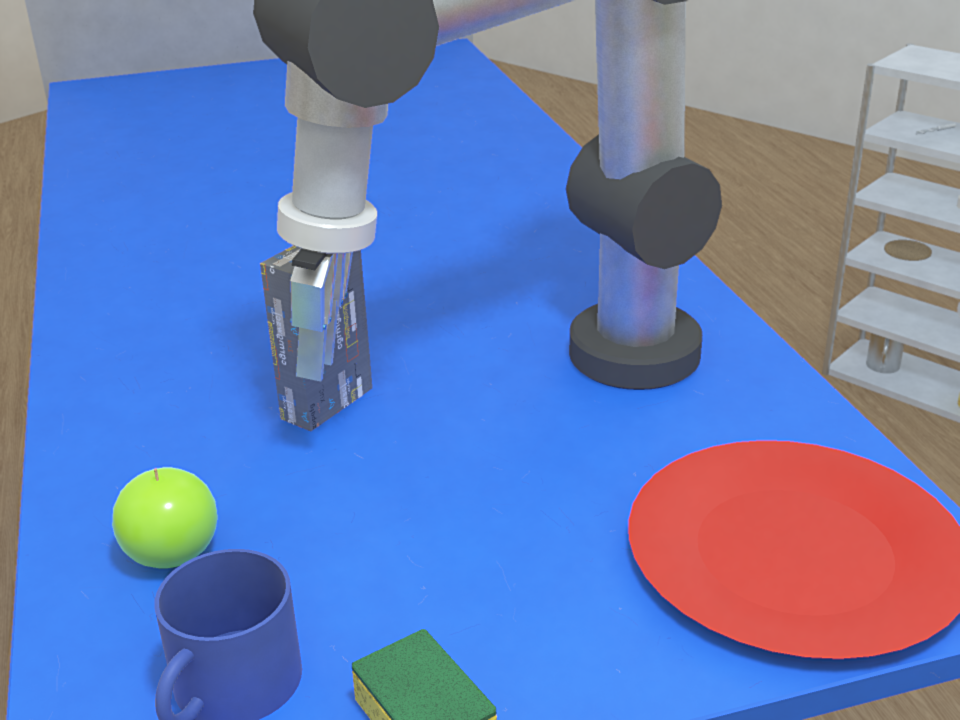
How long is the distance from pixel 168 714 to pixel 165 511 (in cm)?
19.0

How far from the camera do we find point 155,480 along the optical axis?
921 millimetres

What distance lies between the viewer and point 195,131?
1.82 meters

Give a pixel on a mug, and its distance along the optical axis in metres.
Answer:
(234, 662), 0.775 metres

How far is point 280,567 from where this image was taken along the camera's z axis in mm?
822

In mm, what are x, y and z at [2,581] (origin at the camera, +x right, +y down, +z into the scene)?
(-851, 395, 2095)

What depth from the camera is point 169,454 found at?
1.08 meters

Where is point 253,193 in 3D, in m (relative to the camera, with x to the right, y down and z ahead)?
(-0.310, -0.228, 1.607)

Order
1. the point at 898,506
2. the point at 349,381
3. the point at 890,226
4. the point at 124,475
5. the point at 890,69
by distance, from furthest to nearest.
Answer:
the point at 890,226 → the point at 890,69 → the point at 349,381 → the point at 124,475 → the point at 898,506

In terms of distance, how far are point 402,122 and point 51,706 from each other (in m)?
1.20

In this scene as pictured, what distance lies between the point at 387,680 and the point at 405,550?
17.9 centimetres

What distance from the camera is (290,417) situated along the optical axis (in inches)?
43.91

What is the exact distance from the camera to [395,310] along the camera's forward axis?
1.31 m

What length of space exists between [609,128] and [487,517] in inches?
14.35

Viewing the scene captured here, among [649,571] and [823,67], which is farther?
[823,67]

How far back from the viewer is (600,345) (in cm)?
116.3

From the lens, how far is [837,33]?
3.70 metres
